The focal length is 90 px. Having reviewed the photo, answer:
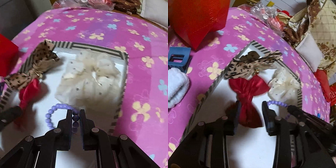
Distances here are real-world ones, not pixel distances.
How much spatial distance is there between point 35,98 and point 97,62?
14.8 centimetres

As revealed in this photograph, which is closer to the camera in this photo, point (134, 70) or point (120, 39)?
point (134, 70)

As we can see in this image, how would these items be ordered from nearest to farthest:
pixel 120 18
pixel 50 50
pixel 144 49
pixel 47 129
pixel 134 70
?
pixel 47 129, pixel 50 50, pixel 134 70, pixel 144 49, pixel 120 18

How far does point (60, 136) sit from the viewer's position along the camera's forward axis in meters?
0.068

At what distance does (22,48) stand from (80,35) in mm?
241

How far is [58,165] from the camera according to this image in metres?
0.106

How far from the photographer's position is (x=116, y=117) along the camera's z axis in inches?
4.59

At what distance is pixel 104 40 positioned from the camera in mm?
245

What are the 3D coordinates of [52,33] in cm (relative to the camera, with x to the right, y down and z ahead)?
(-11.7, -20.1, 30.6)

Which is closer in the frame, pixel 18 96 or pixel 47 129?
pixel 47 129

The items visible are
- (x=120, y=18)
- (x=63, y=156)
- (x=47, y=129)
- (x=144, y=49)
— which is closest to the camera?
(x=63, y=156)

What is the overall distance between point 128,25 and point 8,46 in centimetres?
44.5

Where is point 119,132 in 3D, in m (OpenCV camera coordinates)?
(0.063, 0.081, 0.131)

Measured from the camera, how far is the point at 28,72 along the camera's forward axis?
176 millimetres

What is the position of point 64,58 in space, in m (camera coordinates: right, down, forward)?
(-0.047, -0.065, 0.220)

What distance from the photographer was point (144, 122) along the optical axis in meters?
0.133

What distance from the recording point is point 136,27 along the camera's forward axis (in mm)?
286

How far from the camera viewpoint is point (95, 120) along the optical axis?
5.71 inches

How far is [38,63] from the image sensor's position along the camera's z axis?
0.171 m

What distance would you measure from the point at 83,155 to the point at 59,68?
186 millimetres

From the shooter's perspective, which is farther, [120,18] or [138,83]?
[120,18]

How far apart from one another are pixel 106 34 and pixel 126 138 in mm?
287

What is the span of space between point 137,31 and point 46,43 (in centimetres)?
33.2
